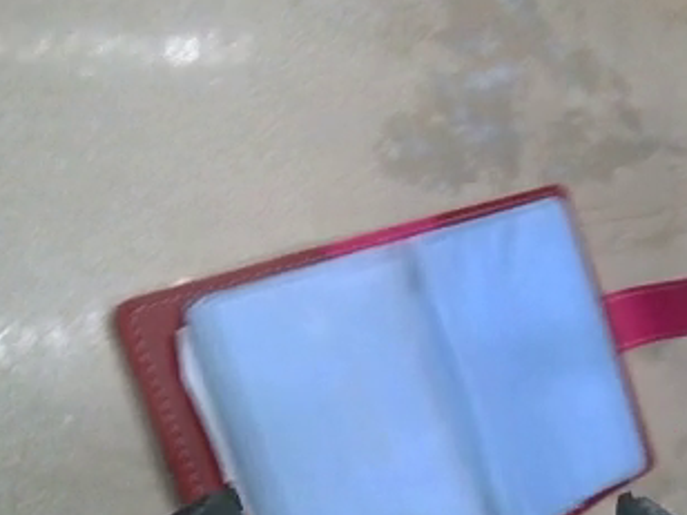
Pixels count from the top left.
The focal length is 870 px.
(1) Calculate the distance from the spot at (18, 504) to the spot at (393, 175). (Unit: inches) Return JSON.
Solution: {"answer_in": 5.2}
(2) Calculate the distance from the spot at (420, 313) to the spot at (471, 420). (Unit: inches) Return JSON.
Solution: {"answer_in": 1.3}
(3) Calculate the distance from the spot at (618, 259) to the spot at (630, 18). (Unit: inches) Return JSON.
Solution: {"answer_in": 3.9}
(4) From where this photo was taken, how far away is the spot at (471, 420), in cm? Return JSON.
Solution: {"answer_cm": 24.3}
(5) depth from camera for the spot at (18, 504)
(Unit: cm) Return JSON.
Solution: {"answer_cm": 18.7}
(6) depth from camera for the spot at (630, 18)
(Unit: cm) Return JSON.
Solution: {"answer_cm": 33.8}
